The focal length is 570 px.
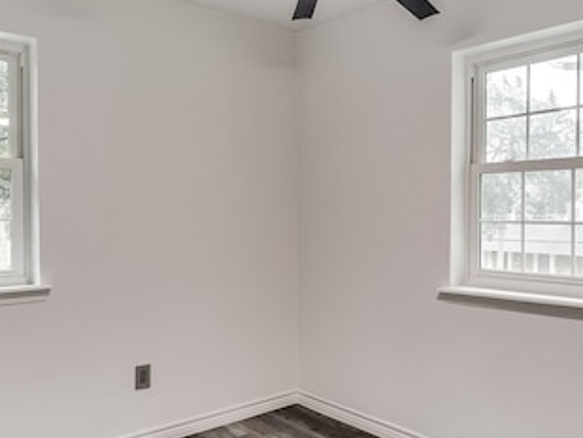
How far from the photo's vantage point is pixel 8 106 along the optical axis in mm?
2896

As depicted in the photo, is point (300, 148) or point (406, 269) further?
point (300, 148)

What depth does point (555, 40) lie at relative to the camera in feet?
8.11

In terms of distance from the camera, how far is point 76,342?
292 centimetres

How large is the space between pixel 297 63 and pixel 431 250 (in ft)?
5.28

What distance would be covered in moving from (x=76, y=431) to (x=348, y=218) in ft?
6.06

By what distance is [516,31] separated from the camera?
8.25 feet

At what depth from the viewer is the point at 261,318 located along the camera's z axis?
11.8ft

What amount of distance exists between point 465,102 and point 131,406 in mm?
2377

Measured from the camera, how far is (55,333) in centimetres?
286

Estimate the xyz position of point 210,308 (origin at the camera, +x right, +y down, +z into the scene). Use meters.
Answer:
(-0.47, 0.53, 3.37)

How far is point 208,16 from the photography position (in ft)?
11.1

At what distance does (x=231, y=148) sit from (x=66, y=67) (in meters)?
0.97

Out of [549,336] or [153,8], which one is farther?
[153,8]

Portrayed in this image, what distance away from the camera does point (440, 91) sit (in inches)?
112

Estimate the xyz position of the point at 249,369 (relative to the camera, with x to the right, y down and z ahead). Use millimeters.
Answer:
(-248, 946, 3546)

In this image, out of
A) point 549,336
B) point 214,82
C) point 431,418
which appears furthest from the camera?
point 214,82

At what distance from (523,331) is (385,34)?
68.7 inches

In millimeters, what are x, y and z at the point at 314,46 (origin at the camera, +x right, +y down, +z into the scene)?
(158, -1082, 3623)

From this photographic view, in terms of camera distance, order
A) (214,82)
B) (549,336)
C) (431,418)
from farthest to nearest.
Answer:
(214,82) → (431,418) → (549,336)

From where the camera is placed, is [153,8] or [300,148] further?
[300,148]

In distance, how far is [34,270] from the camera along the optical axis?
9.38ft

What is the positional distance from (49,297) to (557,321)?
2.37m
